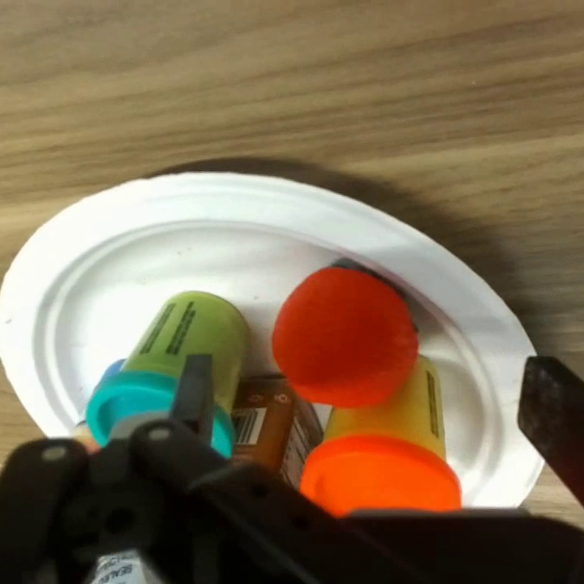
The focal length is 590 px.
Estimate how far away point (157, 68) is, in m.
0.179
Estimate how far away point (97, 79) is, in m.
0.186
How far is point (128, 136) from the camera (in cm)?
19.6
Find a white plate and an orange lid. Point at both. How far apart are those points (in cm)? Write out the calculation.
White plate: at (152, 244), depth ≈ 21.7 cm
Orange lid: at (368, 471), depth ≈ 17.8 cm
Offset in the image plane ≈ 10.1 cm
Depth offset = 21.7 - 17.8 = 3.9 cm
Total distance = √(offset in the image plane² + depth offset²) = √(10.1² + 3.9²) = 10.8 cm
